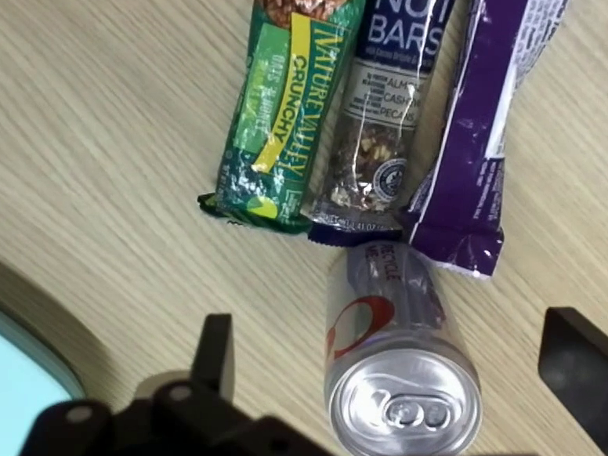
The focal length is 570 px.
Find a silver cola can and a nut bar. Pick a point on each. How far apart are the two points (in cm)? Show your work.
Silver cola can: pixel (402, 385), depth ≈ 19.2 cm
Nut bar: pixel (405, 17), depth ≈ 22.5 cm
Offset across the image ≈ 13.8 cm
Depth offset = 22.5 − 19.2 = 3.3 cm
Straight-line distance = √(offset across the image² + depth offset²) = √(13.8² + 3.3²) = 14.2 cm
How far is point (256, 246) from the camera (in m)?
0.29
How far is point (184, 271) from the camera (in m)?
0.30
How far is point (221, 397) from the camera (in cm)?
11.6
